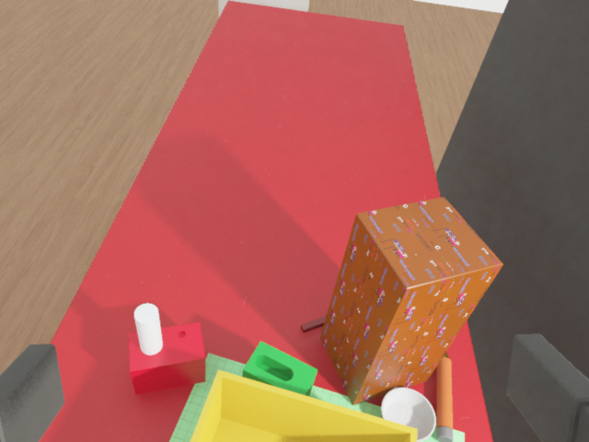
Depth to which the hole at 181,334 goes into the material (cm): 0.4
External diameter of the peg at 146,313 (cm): 2.4
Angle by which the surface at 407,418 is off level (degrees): 0
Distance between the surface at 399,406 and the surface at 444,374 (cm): 7.0
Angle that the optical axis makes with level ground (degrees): 44
